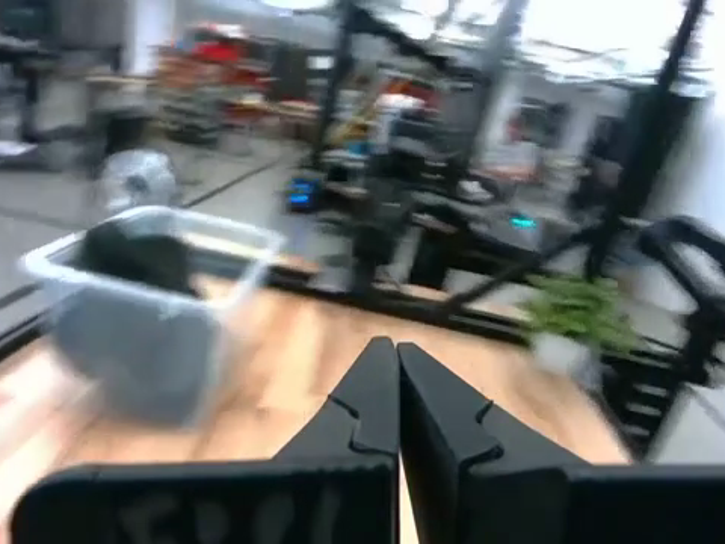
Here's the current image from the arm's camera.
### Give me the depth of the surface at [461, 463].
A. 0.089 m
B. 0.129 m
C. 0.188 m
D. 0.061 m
D

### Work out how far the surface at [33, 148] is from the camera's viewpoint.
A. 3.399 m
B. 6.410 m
A

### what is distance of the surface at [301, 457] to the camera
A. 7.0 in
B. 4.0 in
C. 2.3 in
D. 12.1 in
C

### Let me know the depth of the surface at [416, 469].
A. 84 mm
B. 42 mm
A

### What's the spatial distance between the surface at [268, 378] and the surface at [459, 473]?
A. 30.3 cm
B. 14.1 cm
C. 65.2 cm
C

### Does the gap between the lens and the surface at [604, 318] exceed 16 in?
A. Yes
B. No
A

